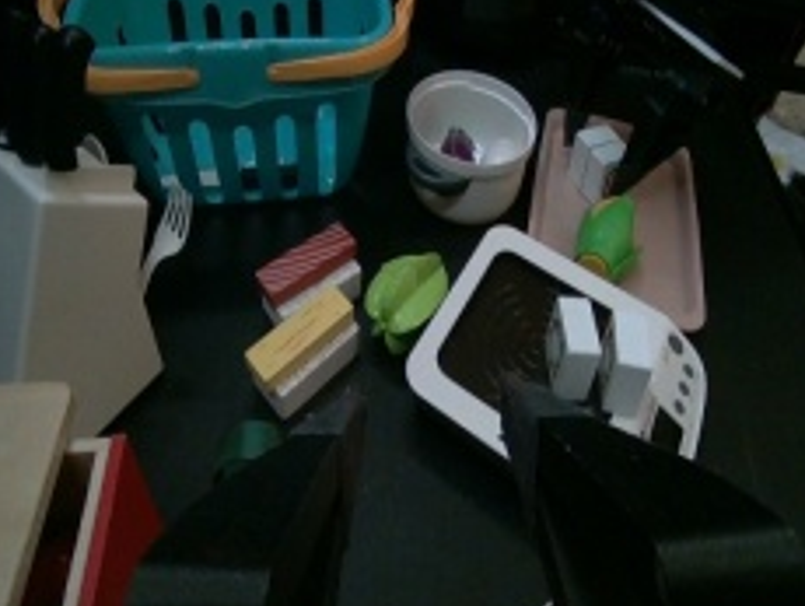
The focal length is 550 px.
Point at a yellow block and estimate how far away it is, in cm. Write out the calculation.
Position in the image: (316, 324)
Edge pixels: (255, 374), (346, 298)
Apparent size = √((346 − 255)² + (374 − 298)²) = 119 px
Actual size ≈ 7.3 cm
Depth = focal length × actual size ÷ apparent size = 550 × 7.3 ÷ 119 = 33.7 cm
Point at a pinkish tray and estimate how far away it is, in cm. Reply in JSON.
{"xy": [670, 274], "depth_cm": 45.6}
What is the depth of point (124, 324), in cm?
33.6
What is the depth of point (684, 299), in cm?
44.1
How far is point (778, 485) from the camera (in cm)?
35.8
